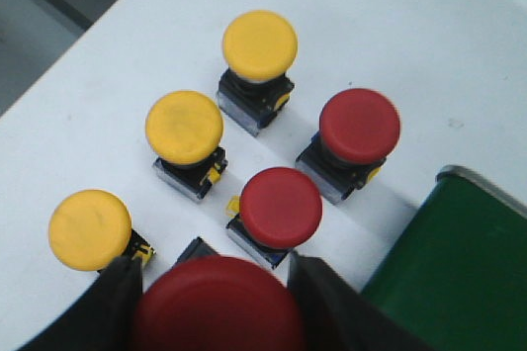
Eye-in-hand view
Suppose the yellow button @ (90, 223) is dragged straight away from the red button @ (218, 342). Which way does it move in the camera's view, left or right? Left.
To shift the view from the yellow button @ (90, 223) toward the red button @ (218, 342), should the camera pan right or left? Right.
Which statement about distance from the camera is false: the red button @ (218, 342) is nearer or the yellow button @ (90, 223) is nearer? The yellow button is nearer.
